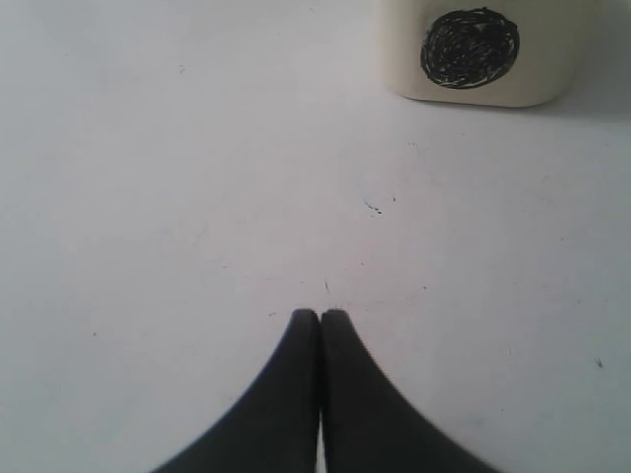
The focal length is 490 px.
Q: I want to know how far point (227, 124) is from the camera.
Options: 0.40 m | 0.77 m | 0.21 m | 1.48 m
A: 0.40 m
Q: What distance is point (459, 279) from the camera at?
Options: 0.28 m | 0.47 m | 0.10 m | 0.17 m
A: 0.28 m
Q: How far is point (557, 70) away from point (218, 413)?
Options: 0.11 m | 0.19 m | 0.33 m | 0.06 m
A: 0.33 m
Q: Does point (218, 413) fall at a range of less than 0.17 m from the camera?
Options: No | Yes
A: No
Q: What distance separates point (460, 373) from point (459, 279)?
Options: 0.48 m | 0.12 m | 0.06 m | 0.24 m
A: 0.06 m
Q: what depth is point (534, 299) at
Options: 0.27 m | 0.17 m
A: 0.27 m
